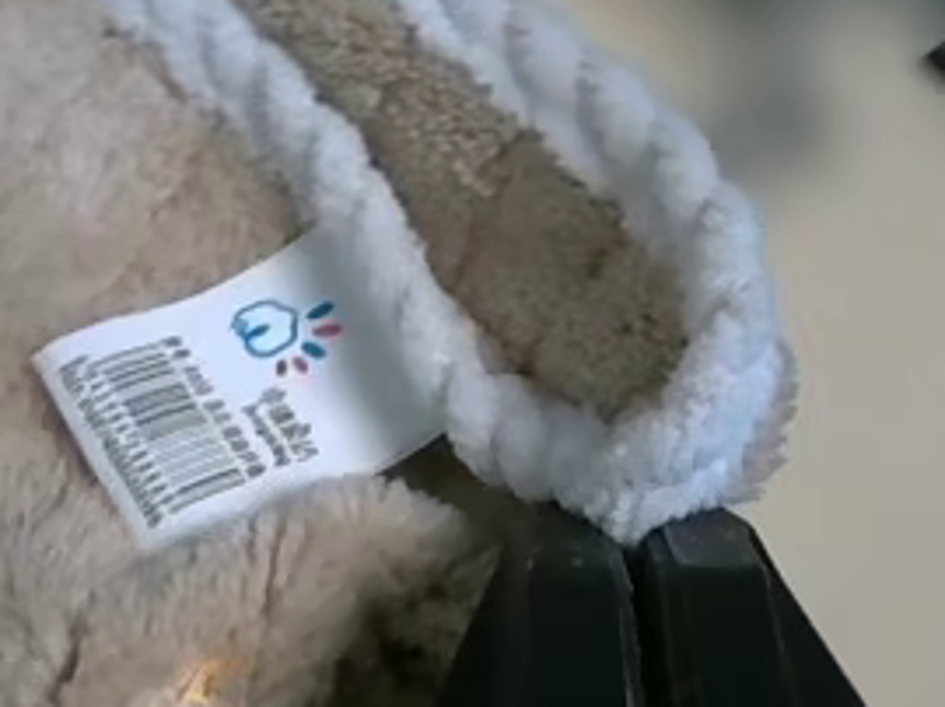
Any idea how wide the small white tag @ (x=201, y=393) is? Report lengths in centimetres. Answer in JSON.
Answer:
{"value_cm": 3.1}
